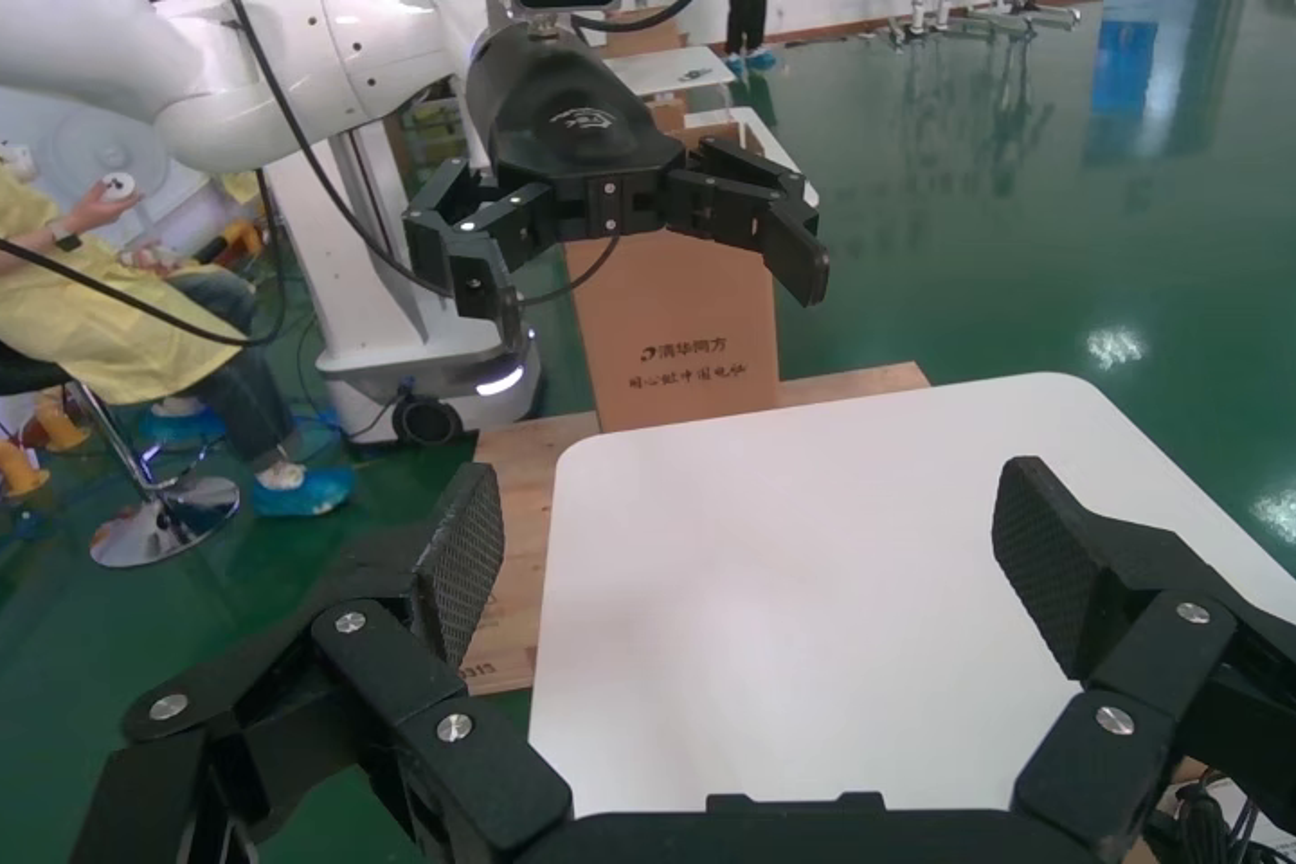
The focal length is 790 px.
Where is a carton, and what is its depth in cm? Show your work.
Position in the image: (684, 344)
Edges: (582, 340), (774, 312)
Size in pixels = sqrt((774 - 582)^2 + (340 - 312)^2) = 194 px
Actual size ≈ 37.0 cm
Distance = focal length * actual size / size in pixels = 790 * 37.0 / 194 = 150.7 cm
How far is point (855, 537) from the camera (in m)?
0.684
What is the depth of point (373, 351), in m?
2.007
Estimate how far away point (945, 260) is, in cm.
260.7
